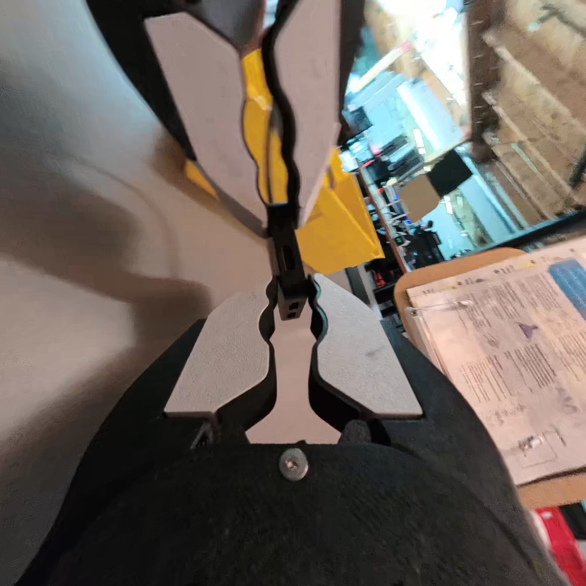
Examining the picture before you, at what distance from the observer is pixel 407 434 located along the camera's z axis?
5.9cm

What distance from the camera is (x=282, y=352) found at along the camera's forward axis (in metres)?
0.257

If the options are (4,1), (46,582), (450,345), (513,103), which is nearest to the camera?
(46,582)

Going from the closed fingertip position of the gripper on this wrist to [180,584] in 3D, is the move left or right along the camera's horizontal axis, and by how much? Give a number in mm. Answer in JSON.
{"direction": "left", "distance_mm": 17}

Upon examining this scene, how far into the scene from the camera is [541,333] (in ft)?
1.191

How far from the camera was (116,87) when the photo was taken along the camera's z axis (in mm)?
215

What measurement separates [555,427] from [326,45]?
486mm

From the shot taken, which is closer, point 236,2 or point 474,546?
point 474,546

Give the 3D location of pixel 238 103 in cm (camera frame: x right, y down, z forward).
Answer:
(-2.1, -7.4, 9.5)

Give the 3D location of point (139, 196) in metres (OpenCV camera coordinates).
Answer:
(-0.119, -0.075, 0.190)

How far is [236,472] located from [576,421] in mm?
487

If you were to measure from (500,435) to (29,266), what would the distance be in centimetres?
49.7

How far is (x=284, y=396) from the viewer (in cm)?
23.1

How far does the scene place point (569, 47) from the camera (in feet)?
11.013

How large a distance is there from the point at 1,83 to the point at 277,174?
19.0 cm

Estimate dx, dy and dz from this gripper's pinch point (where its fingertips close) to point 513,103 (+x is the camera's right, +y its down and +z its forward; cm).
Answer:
(442.2, -378.9, 479.2)

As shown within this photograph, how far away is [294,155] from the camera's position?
0.375ft

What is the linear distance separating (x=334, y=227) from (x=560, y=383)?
1.241 ft

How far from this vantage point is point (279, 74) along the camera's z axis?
9.4cm

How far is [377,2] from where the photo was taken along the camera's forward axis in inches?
185.00

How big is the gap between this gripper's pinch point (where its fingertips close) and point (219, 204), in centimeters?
17.4

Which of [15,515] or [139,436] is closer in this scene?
[139,436]

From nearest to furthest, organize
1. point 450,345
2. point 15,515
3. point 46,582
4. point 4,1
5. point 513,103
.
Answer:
point 46,582, point 15,515, point 4,1, point 450,345, point 513,103

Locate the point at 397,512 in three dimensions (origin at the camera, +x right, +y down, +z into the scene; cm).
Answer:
(1.9, 3.9, 4.4)

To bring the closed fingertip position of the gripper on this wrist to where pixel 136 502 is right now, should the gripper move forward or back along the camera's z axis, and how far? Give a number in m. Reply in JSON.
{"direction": "back", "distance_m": 0.100}

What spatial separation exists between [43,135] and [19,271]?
9.5 centimetres
